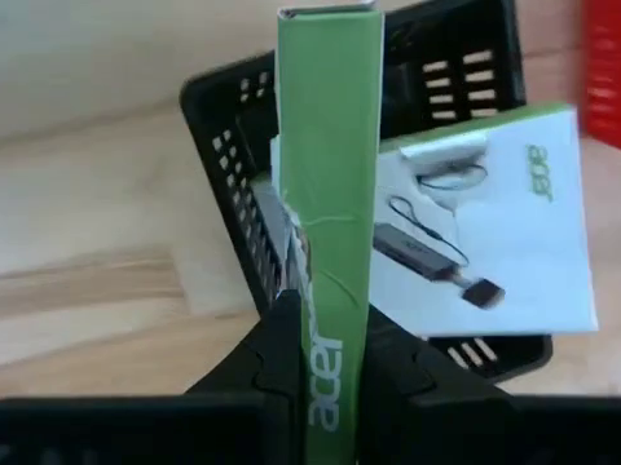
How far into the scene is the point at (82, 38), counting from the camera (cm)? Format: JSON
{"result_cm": 15.5}
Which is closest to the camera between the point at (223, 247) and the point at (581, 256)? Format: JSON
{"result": "point at (581, 256)"}
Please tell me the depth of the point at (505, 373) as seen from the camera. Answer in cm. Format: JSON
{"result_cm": 18.7}
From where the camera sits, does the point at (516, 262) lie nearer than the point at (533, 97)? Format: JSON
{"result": true}
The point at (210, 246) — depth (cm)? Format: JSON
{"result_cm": 19.1}
